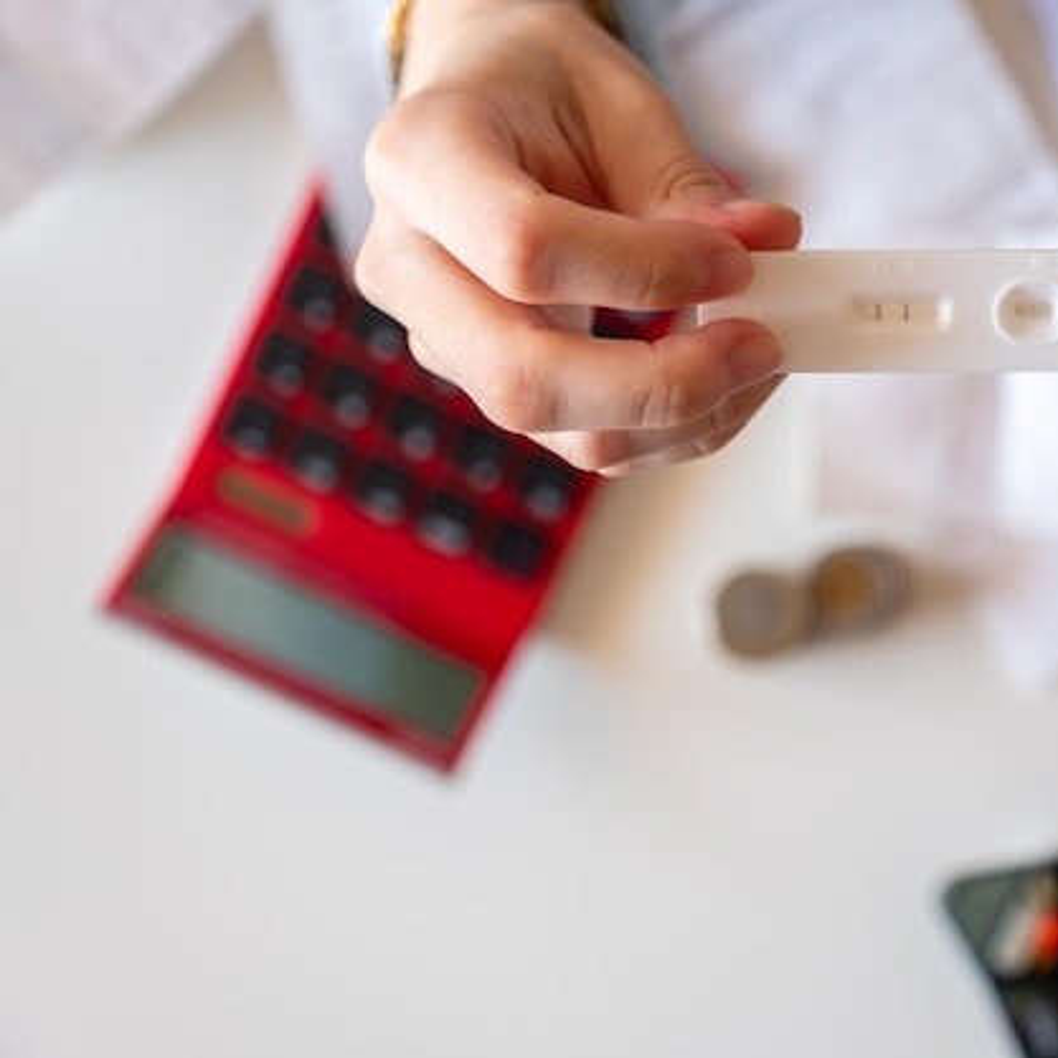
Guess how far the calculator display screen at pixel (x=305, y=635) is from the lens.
534 millimeters from the camera.
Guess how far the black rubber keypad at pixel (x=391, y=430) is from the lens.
535 millimeters from the camera.
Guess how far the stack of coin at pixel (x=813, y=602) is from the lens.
530 millimeters from the camera.
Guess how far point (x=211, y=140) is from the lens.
545 millimeters from the camera.
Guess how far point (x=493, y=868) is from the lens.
536 millimeters from the camera.
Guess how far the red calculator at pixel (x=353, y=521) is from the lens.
536 millimeters from the camera.
